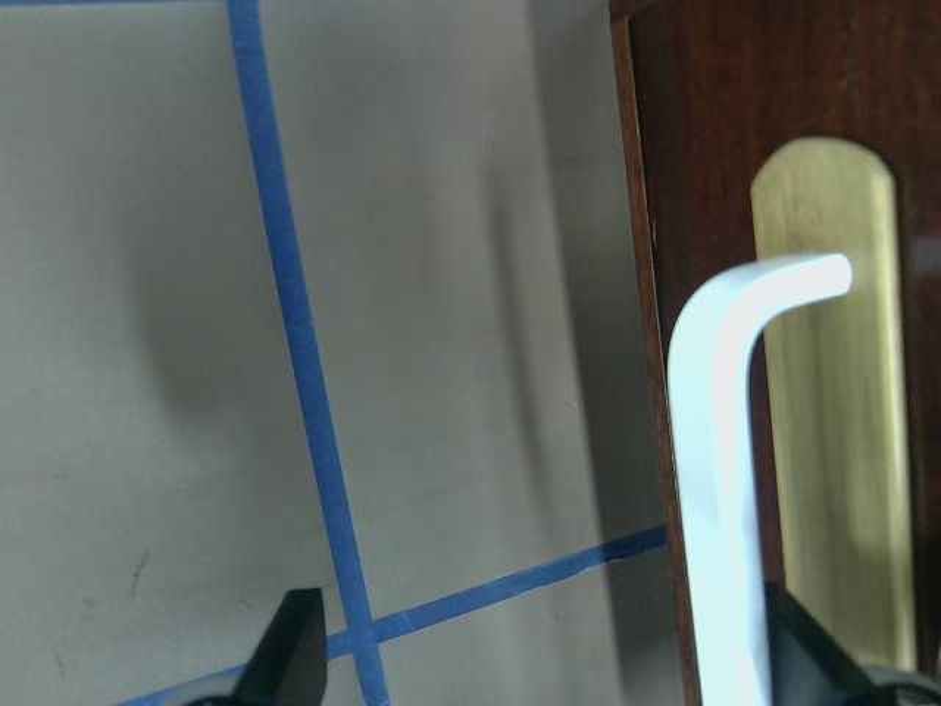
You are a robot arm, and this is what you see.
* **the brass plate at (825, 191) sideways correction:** right: 6.5 cm
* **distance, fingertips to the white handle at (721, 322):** 7.8 cm
